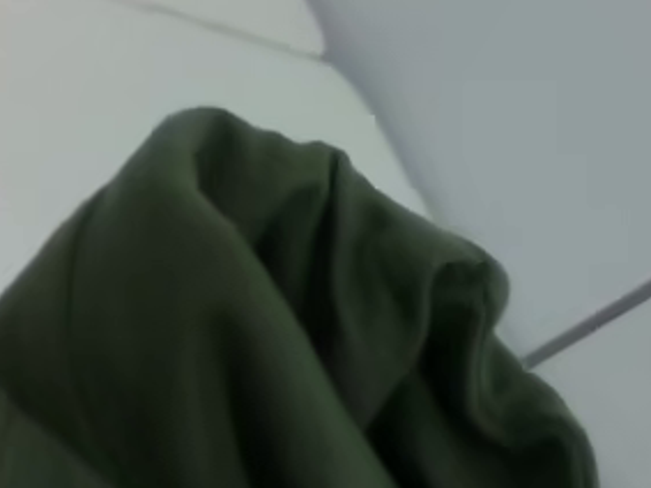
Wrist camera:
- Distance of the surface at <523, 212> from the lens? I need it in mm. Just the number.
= 682
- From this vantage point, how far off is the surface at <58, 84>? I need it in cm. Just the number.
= 46.9
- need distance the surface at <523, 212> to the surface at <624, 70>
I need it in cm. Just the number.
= 8.0
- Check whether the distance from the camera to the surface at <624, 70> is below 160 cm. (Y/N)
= Y
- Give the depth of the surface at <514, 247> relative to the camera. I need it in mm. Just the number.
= 683
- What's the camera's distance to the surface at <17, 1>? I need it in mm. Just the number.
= 478
